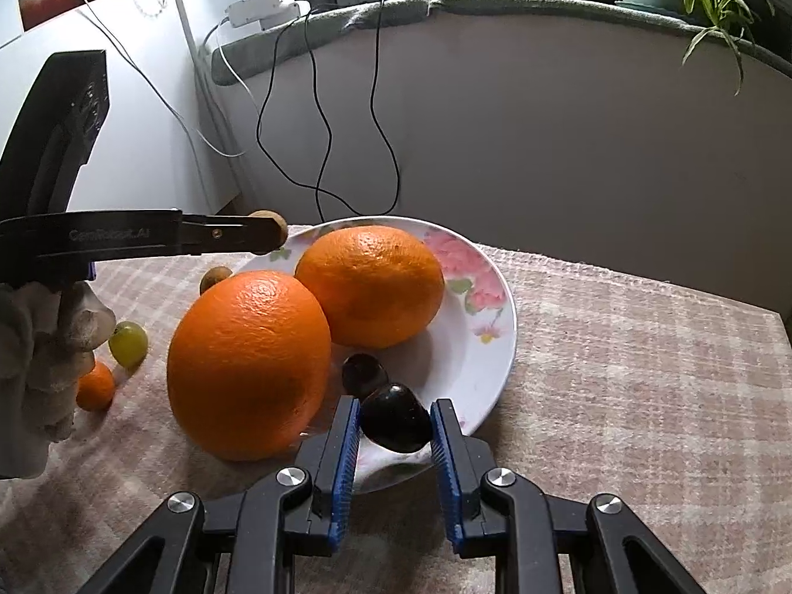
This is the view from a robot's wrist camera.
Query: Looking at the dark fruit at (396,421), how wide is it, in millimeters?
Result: Approximately 21 mm
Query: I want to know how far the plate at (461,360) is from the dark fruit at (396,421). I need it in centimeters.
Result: Approximately 6.5 cm
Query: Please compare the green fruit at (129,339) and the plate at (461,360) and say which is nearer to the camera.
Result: The plate
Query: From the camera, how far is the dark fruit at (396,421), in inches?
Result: Approximately 4.4 in
